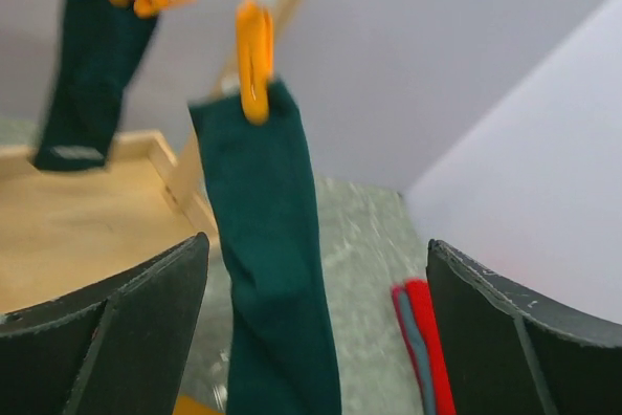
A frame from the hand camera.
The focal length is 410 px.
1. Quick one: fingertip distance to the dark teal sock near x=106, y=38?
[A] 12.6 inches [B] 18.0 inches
A
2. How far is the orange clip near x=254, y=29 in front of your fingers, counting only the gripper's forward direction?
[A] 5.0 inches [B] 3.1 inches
A
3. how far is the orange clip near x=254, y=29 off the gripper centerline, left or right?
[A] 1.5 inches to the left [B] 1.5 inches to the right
A
